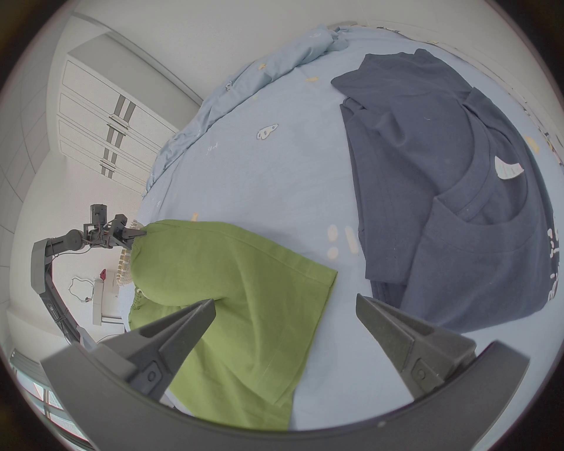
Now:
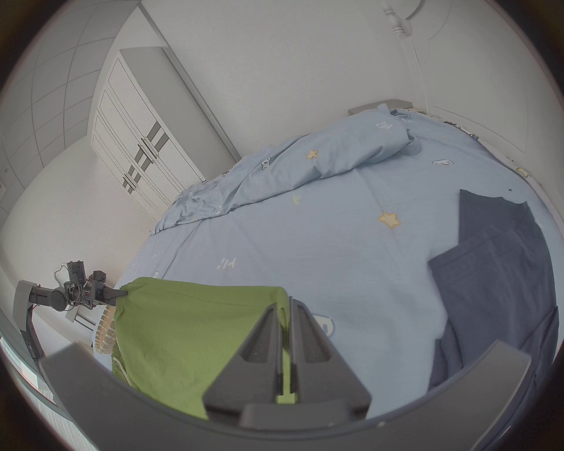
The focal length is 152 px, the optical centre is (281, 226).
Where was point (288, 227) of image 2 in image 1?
[250, 110]
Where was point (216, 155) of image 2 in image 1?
[183, 108]
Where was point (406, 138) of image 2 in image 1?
[330, 38]
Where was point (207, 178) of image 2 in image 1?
[181, 128]
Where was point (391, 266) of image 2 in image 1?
[310, 93]
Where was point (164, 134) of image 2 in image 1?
[130, 103]
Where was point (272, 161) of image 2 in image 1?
[233, 83]
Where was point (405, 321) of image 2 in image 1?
[318, 106]
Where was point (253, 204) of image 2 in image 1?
[225, 115]
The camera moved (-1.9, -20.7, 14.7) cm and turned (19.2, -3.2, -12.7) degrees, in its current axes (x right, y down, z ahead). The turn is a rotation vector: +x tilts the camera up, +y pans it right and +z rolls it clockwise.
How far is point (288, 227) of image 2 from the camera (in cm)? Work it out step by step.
In image 1: (250, 110)
Lens distortion: too large to triangulate
Estimated depth ~ 31.7 cm
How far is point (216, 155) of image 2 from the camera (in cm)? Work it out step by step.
In image 1: (183, 108)
Lens distortion: too large to triangulate
Estimated depth ~ 130.6 cm
